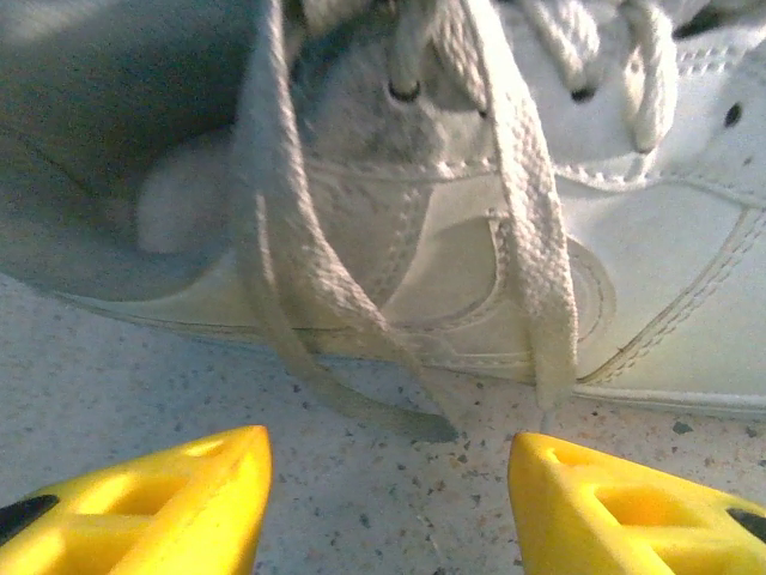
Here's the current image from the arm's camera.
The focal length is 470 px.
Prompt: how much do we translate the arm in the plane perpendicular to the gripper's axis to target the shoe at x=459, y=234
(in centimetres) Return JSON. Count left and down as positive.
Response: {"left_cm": -1.1, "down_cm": -4.7}

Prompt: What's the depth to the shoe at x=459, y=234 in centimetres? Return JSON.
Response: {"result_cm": 7.3}

